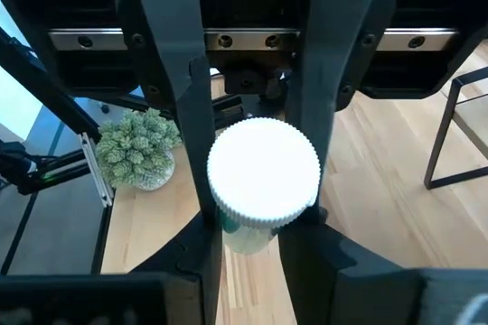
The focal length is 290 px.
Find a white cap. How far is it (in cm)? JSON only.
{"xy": [263, 183], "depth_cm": 6.8}
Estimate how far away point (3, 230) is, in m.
2.083
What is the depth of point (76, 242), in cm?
174.1
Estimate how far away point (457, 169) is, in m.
0.379
